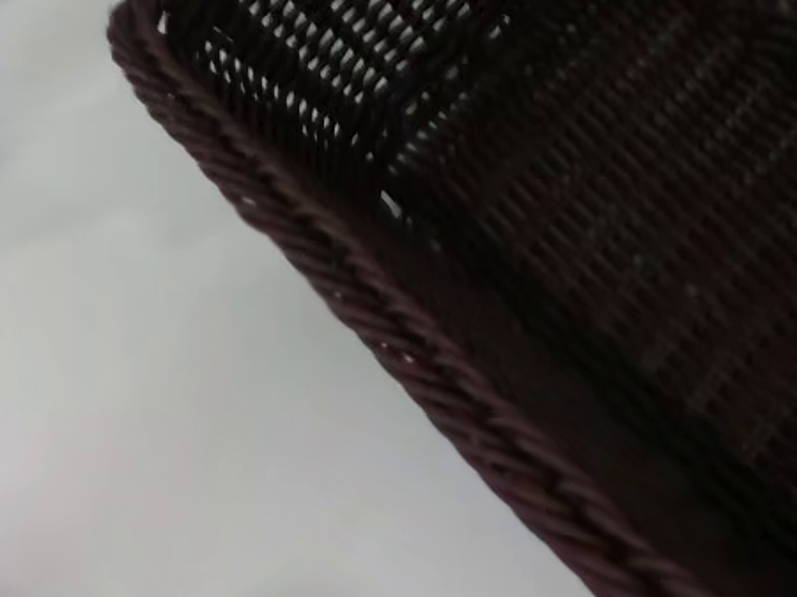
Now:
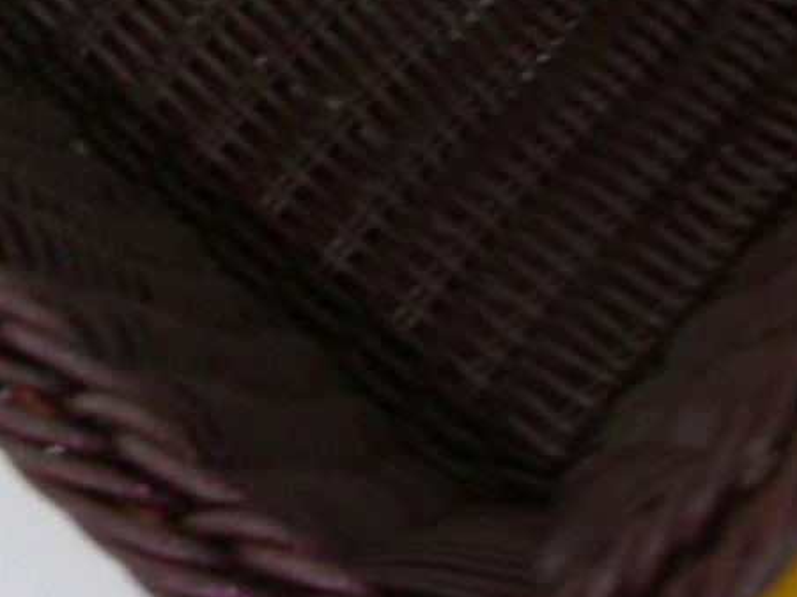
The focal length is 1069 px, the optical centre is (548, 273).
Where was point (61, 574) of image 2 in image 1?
[483, 576]
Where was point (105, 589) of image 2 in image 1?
[513, 589]
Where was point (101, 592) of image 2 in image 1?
[511, 592]
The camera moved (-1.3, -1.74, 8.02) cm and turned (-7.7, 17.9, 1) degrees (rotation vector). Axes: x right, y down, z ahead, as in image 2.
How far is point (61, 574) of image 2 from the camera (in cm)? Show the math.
Match in image 1: (483, 576)
Lens distortion: small
Corrected for the turn = (483, 576) rotated by (7.7, -17.9, -1) degrees = (141, 444)
Parallax in y = 444 − 574 = -130 px
Pixels from centre = 444 − 273 = 171 px
Depth = (focal length × move down − pixels from centre × move ahead) / parallax = (1069 × (-1.74) − 171 × 8.02) / (-130) = (-1860.06 − 1371.42) / (-130) = -3231.48 / (-130) = 24.9 cm
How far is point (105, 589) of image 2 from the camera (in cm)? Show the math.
Match in image 1: (513, 589)
Lens distortion: small
Corrected for the turn = (513, 589) rotated by (7.7, -17.9, -1) degrees = (174, 454)
Parallax in y = 454 − 589 = -135 px
Pixels from centre = 454 − 273 = 181 px
Depth = (focal length × move down − pixels from centre × move ahead) / parallax = (1069 × (-1.74) − 181 × 8.02) / (-135) = (-1860.06 − 1451.62) / (-135) = -3311.68 / (-135) = 24.5 cm
